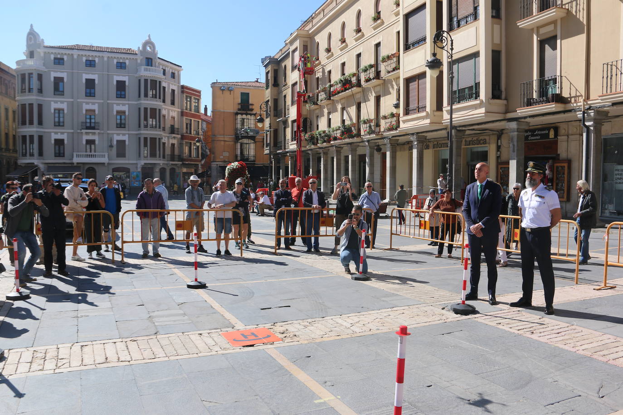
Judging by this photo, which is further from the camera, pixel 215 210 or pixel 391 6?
pixel 391 6

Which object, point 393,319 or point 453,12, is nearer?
point 393,319

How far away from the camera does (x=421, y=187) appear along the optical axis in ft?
94.2

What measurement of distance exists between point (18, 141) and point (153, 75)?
16843 millimetres

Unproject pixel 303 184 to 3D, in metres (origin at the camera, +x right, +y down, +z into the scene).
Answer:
(-0.45, -1.29, 28.98)

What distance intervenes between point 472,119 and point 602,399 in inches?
764

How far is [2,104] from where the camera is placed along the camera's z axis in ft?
192

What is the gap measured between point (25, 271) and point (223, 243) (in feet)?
22.4

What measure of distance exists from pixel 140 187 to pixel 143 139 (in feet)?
18.9

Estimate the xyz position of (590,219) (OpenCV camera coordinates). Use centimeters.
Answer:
(603, 26, 1112)

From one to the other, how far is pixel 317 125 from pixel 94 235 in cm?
3310

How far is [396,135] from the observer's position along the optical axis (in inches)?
1203

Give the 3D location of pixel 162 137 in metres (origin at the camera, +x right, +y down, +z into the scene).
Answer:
(-18.21, -8.59, 62.75)

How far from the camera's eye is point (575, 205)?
2073 centimetres

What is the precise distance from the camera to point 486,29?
2144 cm

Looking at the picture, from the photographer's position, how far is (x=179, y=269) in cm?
1070

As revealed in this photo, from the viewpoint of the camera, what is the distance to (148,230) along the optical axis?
480 inches

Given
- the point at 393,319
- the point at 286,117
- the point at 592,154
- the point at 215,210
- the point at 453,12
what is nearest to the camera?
the point at 393,319

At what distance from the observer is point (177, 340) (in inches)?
235

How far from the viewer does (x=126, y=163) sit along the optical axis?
198 ft

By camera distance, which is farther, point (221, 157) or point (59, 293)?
point (221, 157)

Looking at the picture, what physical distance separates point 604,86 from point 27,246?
18.4 m

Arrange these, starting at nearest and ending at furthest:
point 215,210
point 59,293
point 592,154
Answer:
1. point 59,293
2. point 215,210
3. point 592,154
